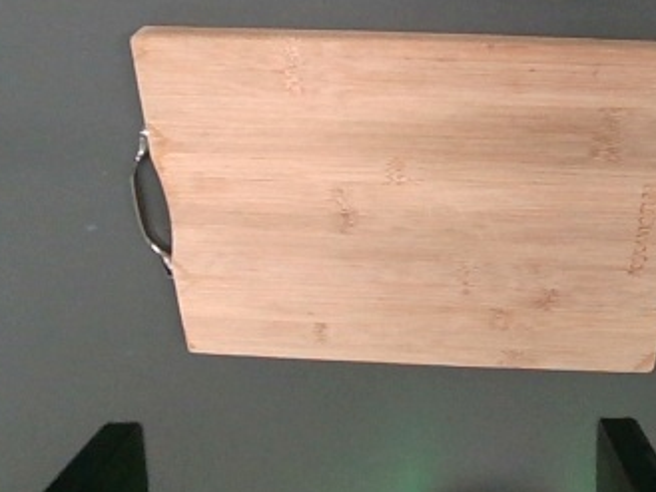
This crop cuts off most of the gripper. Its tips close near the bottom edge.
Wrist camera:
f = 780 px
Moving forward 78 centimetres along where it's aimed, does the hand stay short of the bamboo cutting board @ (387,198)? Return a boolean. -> false
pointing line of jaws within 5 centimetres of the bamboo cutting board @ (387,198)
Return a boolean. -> true
